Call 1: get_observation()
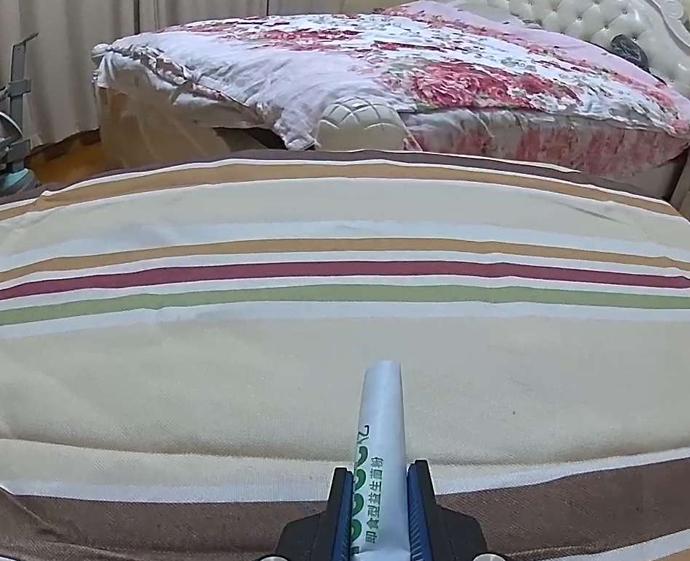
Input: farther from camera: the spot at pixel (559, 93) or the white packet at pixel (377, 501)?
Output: The spot at pixel (559, 93).
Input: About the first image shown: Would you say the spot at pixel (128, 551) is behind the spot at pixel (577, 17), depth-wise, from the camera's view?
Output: No.
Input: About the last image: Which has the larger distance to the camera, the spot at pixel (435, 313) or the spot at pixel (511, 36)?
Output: The spot at pixel (511, 36).
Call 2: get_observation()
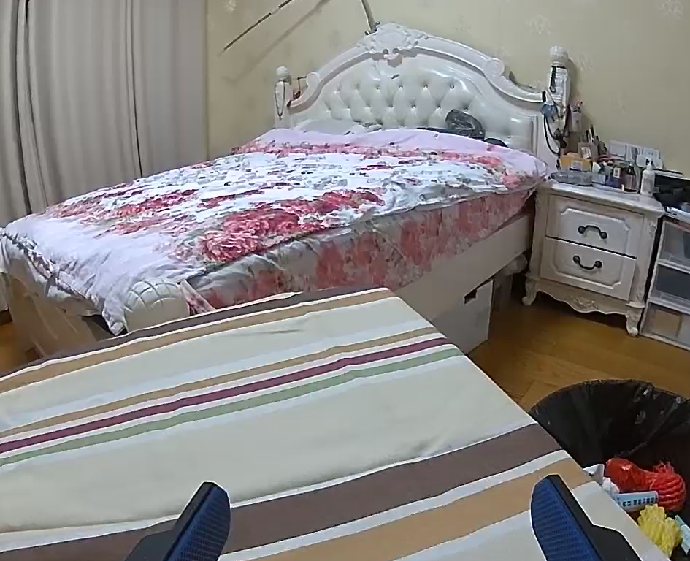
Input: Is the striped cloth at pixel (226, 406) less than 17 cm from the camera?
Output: No.
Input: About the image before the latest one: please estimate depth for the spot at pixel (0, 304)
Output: Approx. 19.2 cm.
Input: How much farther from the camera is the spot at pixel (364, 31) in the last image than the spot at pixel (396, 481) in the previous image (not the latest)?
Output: 235.4 cm.
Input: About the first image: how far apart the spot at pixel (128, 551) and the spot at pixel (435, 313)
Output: Approx. 15.2 cm.
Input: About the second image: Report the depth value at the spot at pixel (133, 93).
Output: Approx. 262.9 cm.
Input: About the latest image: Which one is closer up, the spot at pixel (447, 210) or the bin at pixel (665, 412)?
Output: The bin at pixel (665, 412).
